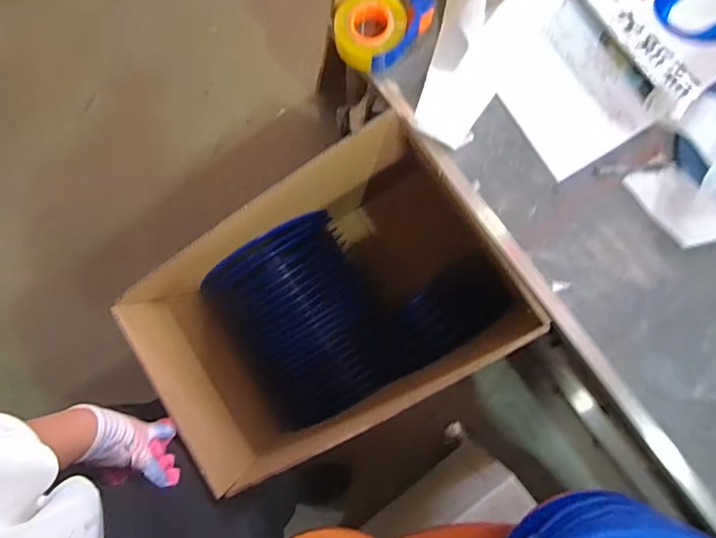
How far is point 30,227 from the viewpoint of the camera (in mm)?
1408

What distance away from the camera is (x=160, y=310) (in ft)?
3.013

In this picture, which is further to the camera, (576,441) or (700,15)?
(576,441)

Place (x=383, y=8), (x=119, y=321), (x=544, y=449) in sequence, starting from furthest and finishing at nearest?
(x=544, y=449)
(x=383, y=8)
(x=119, y=321)

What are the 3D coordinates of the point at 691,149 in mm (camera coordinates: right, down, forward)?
(570, -205, 940)

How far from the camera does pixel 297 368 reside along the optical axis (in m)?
1.041

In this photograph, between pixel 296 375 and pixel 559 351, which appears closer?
pixel 296 375

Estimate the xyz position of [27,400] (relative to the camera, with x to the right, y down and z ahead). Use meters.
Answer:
(-0.915, 0.364, 1.361)

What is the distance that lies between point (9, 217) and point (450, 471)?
1367mm

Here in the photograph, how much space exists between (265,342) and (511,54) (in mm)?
710

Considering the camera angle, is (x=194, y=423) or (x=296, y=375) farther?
(x=296, y=375)

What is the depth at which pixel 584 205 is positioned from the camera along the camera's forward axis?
0.940 m

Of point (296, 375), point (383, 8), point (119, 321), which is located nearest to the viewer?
point (119, 321)

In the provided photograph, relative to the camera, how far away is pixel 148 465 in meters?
0.573

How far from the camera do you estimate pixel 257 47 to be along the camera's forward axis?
4.851 ft

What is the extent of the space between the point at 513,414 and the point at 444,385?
775 millimetres

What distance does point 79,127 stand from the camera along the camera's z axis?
145.5 centimetres

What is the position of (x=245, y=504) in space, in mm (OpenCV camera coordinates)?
(-186, 390, 844)

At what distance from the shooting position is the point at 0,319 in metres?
1.371

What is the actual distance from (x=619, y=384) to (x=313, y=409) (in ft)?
1.819

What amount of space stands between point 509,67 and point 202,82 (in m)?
0.887

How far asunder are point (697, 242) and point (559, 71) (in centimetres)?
38.2

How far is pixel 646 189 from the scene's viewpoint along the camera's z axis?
945mm
